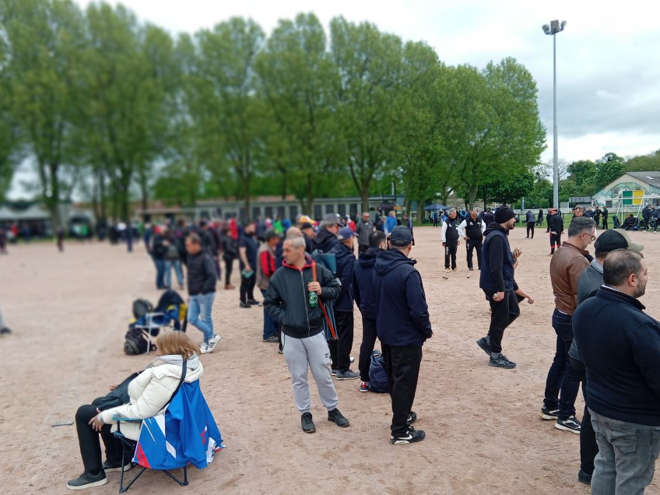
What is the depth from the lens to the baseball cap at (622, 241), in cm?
410.0
